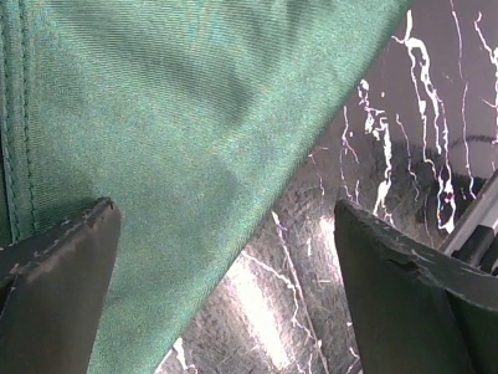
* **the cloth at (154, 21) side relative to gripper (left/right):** Left.
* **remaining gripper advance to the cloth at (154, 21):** 0.049 m.
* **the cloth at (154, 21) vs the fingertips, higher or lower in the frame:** Higher.
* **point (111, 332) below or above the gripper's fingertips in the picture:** Below.
